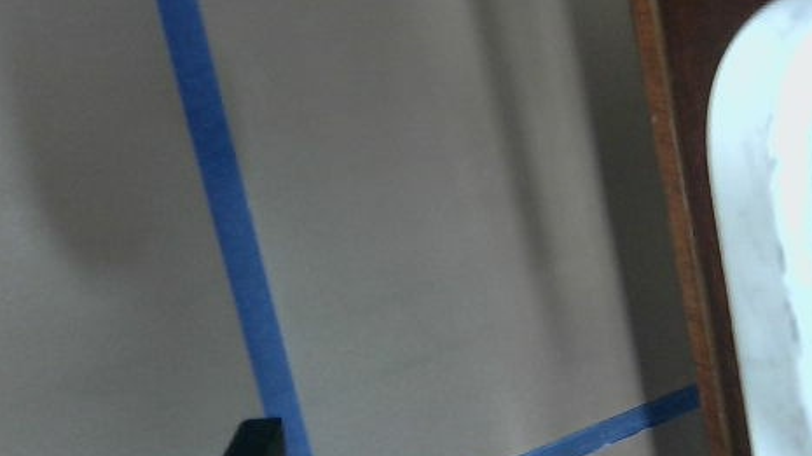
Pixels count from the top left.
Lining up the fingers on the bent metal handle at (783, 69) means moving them 1.4 inches to the right and 2.8 inches up.
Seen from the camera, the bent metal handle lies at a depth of 4.7 inches.
